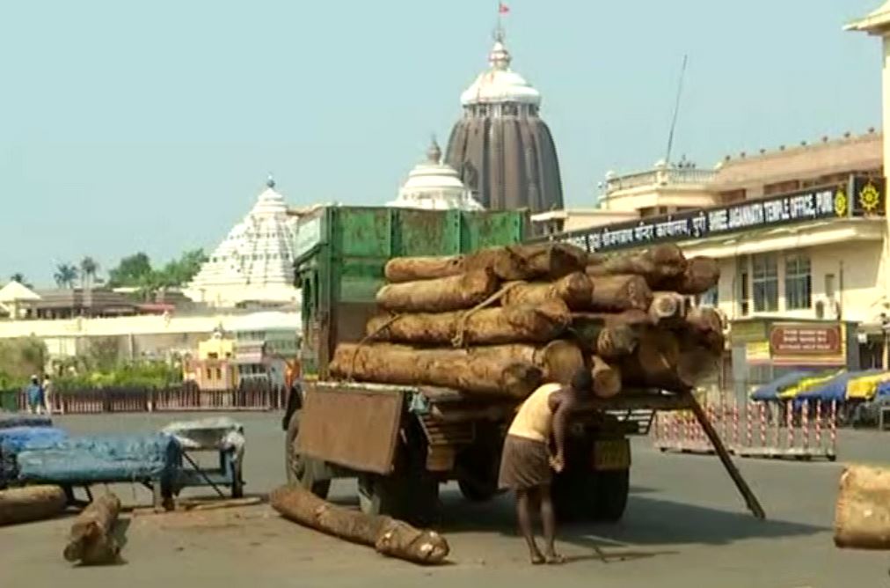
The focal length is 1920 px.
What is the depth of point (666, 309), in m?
15.48
